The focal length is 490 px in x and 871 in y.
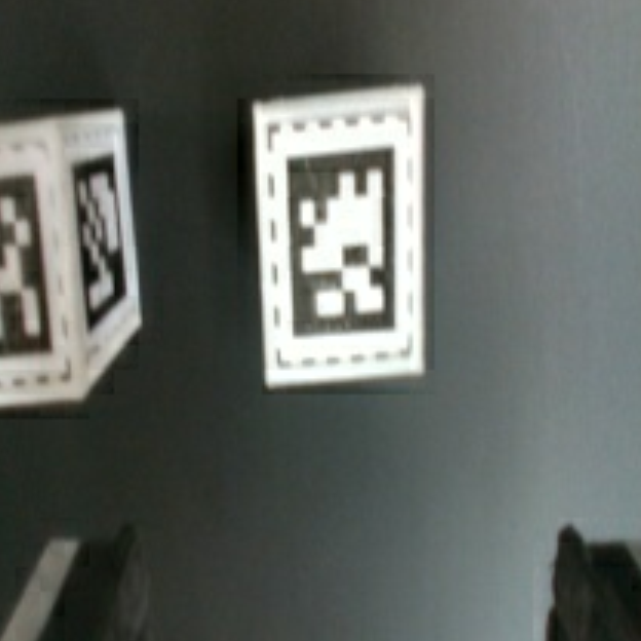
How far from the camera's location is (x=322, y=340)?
94 millimetres

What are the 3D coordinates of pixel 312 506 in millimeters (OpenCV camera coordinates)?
(-2, 28, 132)

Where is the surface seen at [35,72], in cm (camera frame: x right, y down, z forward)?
(-6.8, -3.4, 11.6)

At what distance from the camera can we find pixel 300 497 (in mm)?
132

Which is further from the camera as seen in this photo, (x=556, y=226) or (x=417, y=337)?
(x=556, y=226)

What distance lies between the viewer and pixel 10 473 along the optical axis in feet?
0.430

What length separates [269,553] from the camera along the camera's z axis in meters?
0.134

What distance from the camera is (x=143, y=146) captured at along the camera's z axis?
11.9 centimetres

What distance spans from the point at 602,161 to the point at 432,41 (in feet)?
0.146

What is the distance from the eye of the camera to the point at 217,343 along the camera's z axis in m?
0.126

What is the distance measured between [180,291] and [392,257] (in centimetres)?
5.9

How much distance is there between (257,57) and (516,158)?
2.52 inches

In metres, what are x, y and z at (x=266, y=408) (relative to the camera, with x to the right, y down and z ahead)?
(-0.014, 0.013, 0.128)

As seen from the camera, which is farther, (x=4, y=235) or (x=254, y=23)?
(x=254, y=23)

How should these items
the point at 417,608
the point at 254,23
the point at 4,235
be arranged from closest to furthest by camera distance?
the point at 4,235 < the point at 254,23 < the point at 417,608

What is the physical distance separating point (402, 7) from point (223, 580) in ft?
0.316

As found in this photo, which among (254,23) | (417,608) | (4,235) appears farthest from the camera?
(417,608)

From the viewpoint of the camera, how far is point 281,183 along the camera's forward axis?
9.0 cm

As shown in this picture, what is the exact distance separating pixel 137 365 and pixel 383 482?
6.7 centimetres

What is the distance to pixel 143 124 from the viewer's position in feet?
0.387

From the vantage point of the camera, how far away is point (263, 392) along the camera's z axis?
128mm

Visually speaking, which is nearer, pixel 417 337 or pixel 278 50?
pixel 417 337
